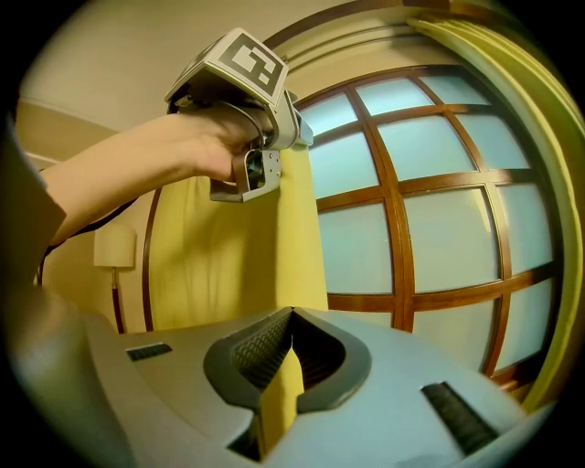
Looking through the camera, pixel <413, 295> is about 0.226 m away.
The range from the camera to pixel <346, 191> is 0.349 m.
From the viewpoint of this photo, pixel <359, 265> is 0.303 m away.
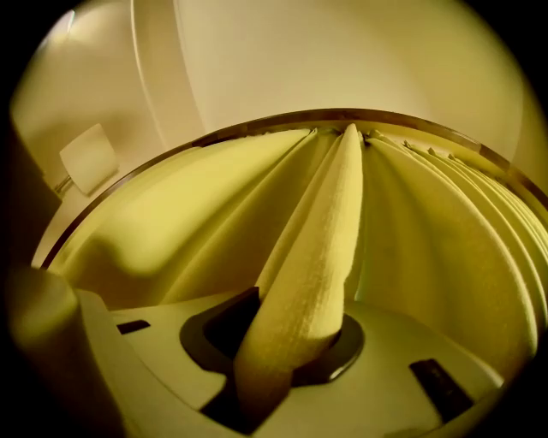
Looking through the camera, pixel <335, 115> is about 0.536 m away.
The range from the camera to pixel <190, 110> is 1.072 m.
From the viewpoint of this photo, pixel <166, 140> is 1.075 m away.
